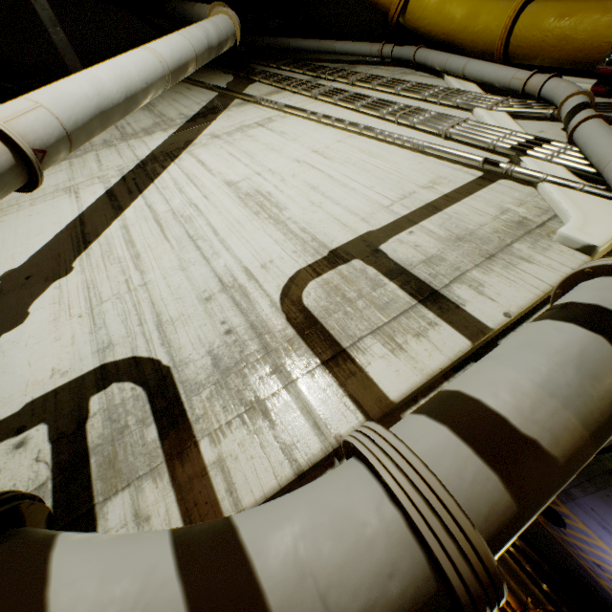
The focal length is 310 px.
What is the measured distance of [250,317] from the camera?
91.1 inches

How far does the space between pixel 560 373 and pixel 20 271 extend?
4423 millimetres

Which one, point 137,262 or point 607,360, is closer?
point 607,360

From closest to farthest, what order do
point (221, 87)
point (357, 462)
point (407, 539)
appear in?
point (407, 539), point (357, 462), point (221, 87)

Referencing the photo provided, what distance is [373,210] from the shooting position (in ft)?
10.0

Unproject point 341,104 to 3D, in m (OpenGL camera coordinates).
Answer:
(0.61, 3.43, -5.21)

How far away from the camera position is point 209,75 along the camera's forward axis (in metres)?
8.68

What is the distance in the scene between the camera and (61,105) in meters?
2.77

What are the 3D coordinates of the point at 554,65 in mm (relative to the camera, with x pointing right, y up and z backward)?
(3747, 3632, -4621)

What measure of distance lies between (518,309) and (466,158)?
2067 millimetres

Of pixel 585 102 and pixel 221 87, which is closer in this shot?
pixel 585 102

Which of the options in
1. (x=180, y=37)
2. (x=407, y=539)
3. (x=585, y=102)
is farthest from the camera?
(x=180, y=37)

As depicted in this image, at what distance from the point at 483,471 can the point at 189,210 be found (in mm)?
3595

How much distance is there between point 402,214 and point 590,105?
237cm

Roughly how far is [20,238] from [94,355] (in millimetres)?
2545

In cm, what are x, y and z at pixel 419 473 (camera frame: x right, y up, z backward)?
(34, -50, -92)

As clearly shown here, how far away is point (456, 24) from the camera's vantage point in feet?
17.1

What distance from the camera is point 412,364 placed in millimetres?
1884

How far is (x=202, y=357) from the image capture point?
213cm

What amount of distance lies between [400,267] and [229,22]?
6.42 metres

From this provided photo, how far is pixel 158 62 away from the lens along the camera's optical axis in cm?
393

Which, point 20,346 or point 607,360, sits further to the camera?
point 20,346

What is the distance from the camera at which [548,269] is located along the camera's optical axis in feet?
7.40
